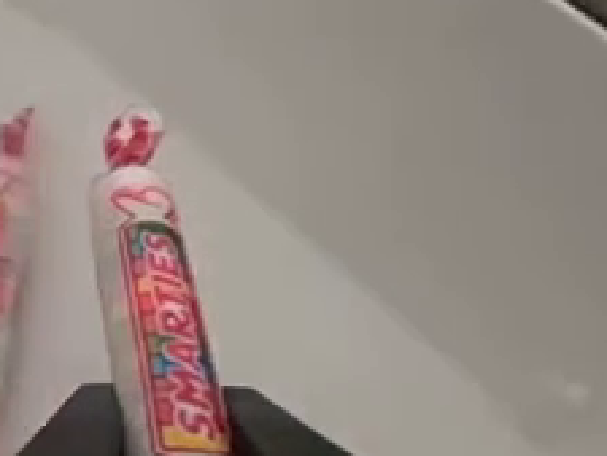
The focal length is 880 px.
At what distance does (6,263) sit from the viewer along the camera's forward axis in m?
0.172

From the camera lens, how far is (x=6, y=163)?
0.185m

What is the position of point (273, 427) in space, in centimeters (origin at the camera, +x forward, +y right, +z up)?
(9.4, -0.3, -2.1)

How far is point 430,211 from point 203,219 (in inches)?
1.98

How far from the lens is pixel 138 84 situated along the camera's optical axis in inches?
7.94

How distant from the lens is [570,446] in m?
0.172

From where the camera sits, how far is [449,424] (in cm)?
18.0

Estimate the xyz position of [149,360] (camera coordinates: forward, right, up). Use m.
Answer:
(0.097, -0.017, -0.015)

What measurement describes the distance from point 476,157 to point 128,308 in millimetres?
76

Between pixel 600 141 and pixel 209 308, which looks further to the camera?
pixel 209 308

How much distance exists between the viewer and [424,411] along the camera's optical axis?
0.596ft

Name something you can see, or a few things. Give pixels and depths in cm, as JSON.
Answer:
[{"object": "pink-white candy stick", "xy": [171, 414], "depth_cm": 9.2}, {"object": "white bin", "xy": [522, 214], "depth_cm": 15.7}]

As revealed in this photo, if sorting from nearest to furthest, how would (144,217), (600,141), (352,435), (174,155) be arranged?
(144,217) < (600,141) < (352,435) < (174,155)

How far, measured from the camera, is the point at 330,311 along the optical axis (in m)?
0.190

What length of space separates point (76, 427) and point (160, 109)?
0.410 feet

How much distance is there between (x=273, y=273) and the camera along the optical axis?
0.630 ft

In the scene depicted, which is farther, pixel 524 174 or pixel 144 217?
pixel 524 174

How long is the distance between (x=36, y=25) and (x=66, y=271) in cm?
6.4
